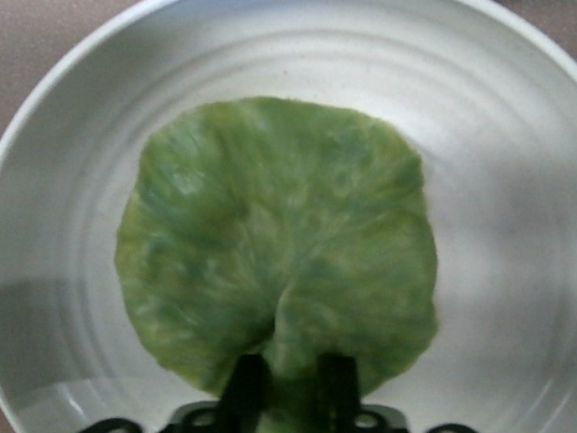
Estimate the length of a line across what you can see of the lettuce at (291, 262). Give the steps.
Physical size ≈ 9.9 cm
Endpoints: (172, 121), (390, 379)
Size in pixels = √((390 - 172)² + (379 - 121)²) = 338 px
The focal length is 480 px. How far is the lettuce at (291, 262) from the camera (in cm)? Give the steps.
Depth = focal length × physical size / size in pixels = 480 × 9.9 / 338 = 14.1 cm
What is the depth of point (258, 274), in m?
0.141
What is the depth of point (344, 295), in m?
0.137
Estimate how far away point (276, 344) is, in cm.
14.0
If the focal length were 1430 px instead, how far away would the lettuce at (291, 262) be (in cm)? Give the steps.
Depth = focal length × physical size / size in pixels = 1430 × 9.9 / 338 = 41.9 cm
